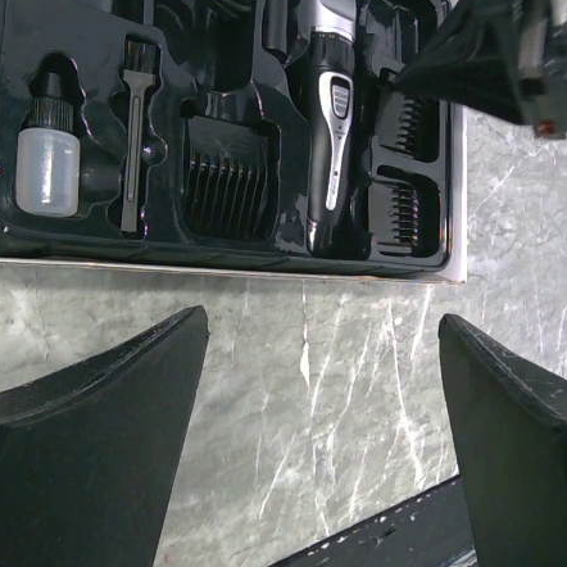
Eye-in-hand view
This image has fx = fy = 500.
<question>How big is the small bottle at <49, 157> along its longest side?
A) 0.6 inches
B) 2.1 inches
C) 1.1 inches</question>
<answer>B</answer>
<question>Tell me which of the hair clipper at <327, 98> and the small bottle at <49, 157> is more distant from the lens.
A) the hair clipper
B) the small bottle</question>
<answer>A</answer>
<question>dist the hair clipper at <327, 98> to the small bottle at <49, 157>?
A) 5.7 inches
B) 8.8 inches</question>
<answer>A</answer>
